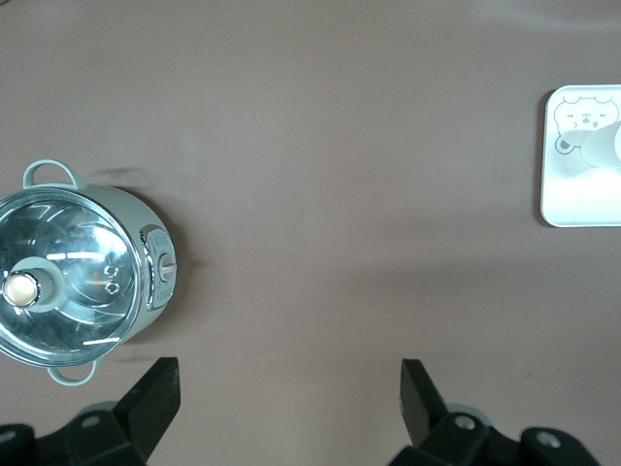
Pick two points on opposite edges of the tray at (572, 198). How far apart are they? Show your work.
Real span ≈ 22.2 cm
Edge pixels: (580, 85), (580, 226)
Span in pixels = 226 - 85 = 141 px
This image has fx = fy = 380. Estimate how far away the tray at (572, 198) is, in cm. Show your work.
Depth = focal length · real span / span in pixels = 380 · 22.2 / 141 = 59.8 cm
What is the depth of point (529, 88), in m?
0.592
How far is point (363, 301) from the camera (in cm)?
63.0
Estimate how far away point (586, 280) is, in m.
0.625
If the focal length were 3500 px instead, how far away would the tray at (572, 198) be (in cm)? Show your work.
Depth = focal length · real span / span in pixels = 3500 · 22.2 / 141 = 551.1 cm
